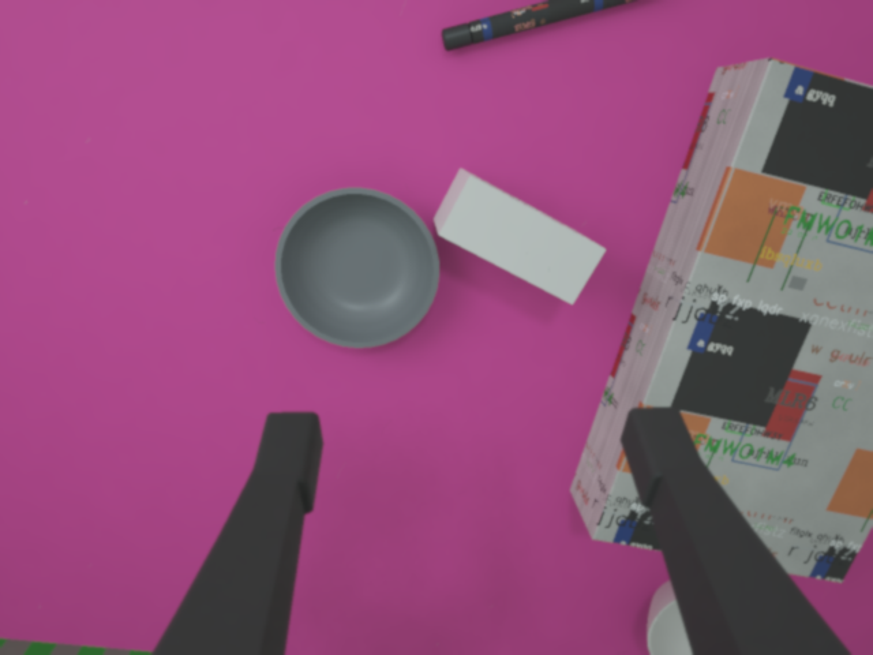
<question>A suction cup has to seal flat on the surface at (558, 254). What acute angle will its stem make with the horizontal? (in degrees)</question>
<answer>about 90°</answer>
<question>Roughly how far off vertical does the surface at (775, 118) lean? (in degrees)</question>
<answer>about 90°</answer>
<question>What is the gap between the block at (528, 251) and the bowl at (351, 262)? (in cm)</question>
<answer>about 0.4 cm</answer>
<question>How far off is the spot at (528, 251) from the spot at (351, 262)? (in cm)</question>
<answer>about 10.1 cm</answer>
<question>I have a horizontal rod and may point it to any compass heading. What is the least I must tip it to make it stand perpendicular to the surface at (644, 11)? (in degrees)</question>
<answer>about 90°</answer>
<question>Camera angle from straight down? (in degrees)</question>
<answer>about 18°</answer>
